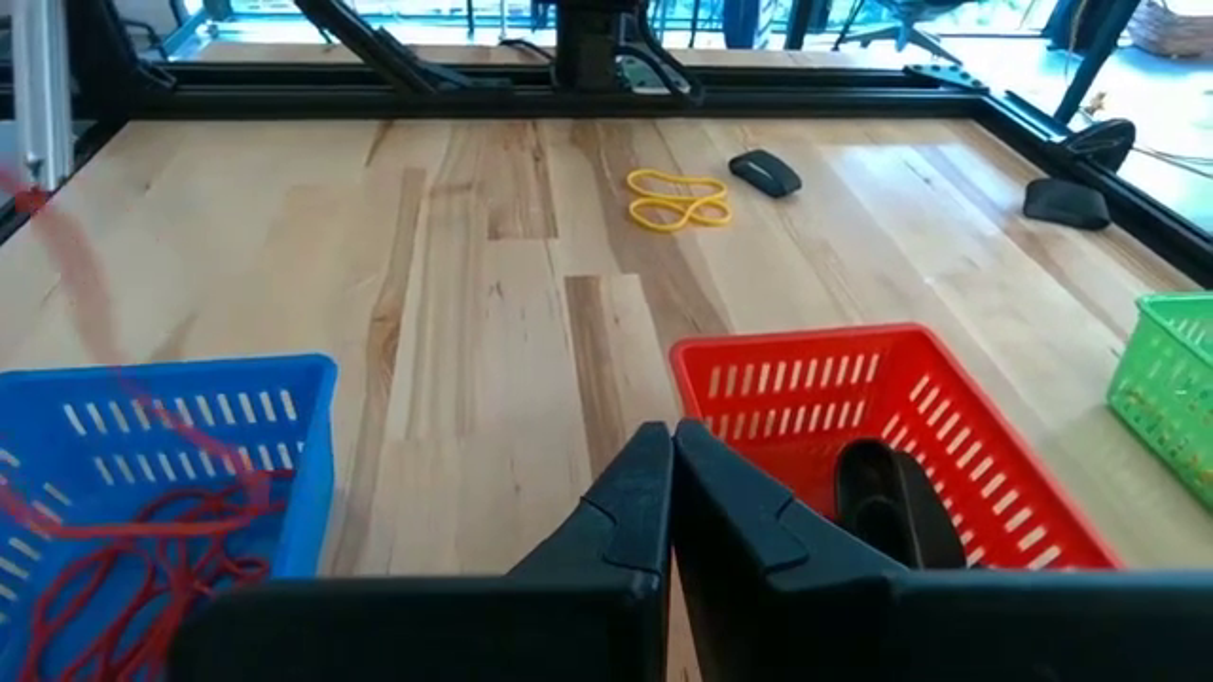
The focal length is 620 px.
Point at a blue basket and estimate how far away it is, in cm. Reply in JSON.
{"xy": [95, 457], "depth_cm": 22.3}
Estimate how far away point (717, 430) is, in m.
0.26
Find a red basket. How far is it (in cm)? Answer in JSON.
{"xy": [802, 391], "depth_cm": 26.0}
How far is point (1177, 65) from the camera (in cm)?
341.6
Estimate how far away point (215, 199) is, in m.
0.39
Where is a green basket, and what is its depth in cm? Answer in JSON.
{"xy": [1160, 394], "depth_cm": 27.5}
